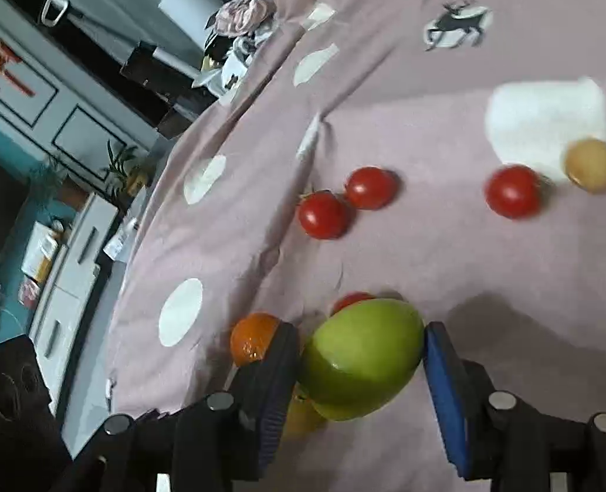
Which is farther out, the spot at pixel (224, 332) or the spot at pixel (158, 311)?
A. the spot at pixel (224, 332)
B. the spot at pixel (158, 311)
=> B
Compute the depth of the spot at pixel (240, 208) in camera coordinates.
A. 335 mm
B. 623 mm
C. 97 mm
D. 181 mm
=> A
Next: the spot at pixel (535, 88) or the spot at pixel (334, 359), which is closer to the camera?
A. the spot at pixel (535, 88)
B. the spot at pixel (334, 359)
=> B
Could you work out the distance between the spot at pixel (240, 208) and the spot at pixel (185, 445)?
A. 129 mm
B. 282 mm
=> B
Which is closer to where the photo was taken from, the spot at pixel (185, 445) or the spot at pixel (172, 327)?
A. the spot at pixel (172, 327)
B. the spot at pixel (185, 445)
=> B
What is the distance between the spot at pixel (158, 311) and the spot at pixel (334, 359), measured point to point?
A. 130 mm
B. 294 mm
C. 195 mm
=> B
